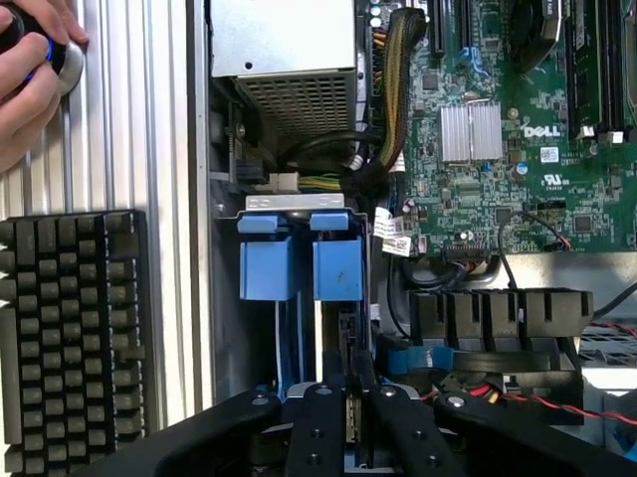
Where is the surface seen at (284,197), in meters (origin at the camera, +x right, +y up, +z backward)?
(-0.015, 0.021, -0.176)

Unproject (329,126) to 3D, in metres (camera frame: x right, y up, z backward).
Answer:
(0.007, 0.072, -0.241)

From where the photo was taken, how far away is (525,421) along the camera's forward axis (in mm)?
90

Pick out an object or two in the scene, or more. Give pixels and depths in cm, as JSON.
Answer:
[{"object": "motherboard", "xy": [519, 130], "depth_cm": 29.9}, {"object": "disk", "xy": [339, 271], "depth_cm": 17.5}, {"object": "keyboard", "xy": [69, 329], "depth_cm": 32.1}]

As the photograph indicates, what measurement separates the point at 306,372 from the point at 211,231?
97 millimetres

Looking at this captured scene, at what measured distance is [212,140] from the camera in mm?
174

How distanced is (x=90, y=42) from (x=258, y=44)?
28.4cm

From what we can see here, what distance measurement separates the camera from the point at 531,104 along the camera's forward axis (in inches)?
11.76

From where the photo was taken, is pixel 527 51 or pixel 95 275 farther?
pixel 95 275

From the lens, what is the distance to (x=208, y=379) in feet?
0.542

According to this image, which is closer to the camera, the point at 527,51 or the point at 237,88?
the point at 237,88

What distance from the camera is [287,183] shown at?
232mm

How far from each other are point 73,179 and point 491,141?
0.362 metres

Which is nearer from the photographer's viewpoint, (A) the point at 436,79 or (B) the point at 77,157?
(A) the point at 436,79

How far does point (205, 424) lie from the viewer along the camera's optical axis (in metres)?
0.089

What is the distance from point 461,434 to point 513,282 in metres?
0.203

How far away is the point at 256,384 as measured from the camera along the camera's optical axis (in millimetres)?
224

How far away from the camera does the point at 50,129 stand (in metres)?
0.361
